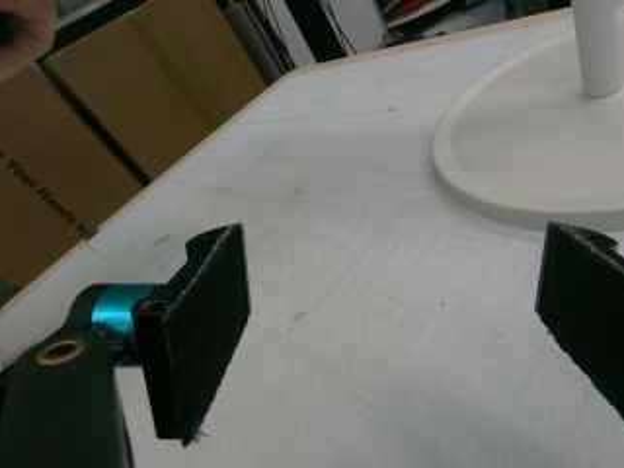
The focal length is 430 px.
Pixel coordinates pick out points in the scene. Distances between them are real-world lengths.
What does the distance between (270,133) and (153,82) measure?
1.531 metres

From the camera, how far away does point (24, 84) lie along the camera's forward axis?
1.641 m

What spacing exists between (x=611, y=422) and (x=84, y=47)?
2026 millimetres

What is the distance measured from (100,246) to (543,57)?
490 mm

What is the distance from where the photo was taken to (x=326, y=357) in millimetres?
208

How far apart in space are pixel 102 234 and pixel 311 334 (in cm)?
41.2

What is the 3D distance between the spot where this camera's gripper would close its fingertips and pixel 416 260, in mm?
120

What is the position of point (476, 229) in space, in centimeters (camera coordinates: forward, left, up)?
(21.8, -8.8, 0.3)

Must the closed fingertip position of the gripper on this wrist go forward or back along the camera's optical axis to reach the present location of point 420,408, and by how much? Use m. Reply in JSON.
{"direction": "forward", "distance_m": 0.052}

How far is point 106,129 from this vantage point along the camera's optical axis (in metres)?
1.778

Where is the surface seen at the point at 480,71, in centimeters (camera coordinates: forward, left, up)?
(35.5, -14.6, 14.1)

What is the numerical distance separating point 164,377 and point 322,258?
0.669 ft

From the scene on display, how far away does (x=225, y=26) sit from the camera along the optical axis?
6.360 feet

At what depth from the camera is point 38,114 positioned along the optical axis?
167.0cm

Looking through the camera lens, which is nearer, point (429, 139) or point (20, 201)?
point (429, 139)

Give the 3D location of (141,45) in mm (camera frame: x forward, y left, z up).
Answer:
(1795, 695, 773)

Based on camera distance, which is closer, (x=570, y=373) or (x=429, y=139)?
(x=570, y=373)

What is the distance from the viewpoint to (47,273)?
0.541m

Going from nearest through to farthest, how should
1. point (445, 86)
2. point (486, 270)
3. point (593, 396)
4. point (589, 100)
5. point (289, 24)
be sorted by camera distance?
point (593, 396) < point (486, 270) < point (589, 100) < point (445, 86) < point (289, 24)

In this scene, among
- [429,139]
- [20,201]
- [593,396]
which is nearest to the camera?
[593,396]

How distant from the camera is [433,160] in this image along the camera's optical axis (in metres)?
0.266

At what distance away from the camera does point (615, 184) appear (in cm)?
17.9

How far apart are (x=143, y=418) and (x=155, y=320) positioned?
213 mm

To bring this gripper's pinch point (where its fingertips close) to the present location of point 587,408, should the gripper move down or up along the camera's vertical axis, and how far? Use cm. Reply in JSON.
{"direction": "down", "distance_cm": 5.1}

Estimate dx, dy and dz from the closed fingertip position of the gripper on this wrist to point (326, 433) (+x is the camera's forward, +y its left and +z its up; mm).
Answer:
(66, 12, -77)

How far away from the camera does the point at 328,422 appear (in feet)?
0.594

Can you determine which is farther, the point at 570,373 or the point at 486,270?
the point at 486,270
